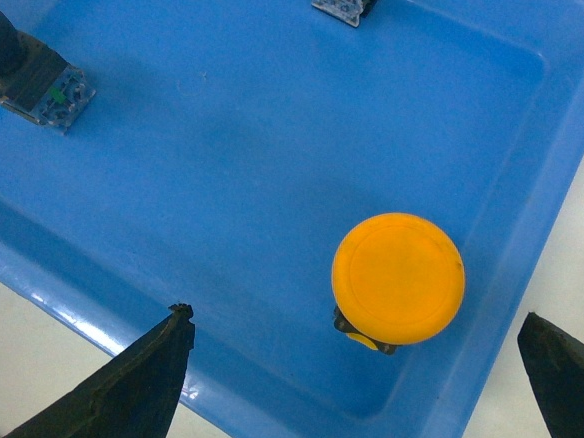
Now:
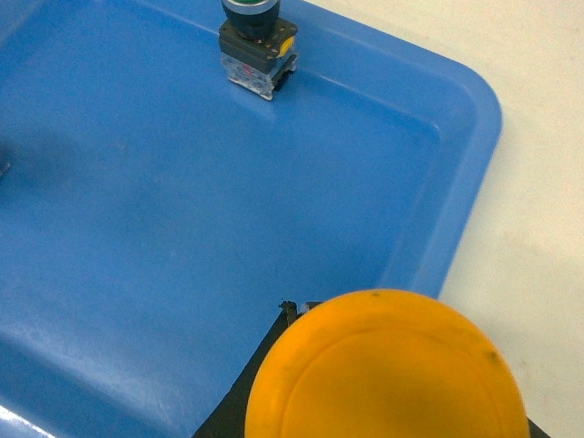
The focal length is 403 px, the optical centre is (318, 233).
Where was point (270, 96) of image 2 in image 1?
[356, 22]
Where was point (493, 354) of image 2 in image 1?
on the gripper
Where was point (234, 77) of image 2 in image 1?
[319, 1]
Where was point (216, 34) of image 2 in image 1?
out of view
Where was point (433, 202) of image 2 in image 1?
[538, 134]
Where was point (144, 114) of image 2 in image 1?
[224, 41]
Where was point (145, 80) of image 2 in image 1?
[224, 5]
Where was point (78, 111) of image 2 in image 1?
[158, 38]
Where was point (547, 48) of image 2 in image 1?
out of view
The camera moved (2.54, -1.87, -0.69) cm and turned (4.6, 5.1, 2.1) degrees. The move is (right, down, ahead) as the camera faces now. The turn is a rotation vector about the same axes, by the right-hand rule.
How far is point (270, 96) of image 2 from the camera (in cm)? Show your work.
Match in image 1: (356, 22)
Lens distortion: small
Without the rotation = (356, 22) rotated by (-4.6, -5.1, -2.1) degrees = (312, 62)
Parallax in x = 312 − 270 = 42 px
Pixels from centre = 312 − 318 = -6 px
Depth = (focal length × move right − pixels from centre × move ahead) ÷ parallax = (403 × 2.54 − (-6) × (-0.69)) ÷ 42 = (1023.62 − 4.14) ÷ 42 = 1019.48 ÷ 42 = 24.3 cm
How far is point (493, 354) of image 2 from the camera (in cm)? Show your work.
Match in image 1: it moves with the camera, so can't triangulate
Depth ≈ 6.8 cm
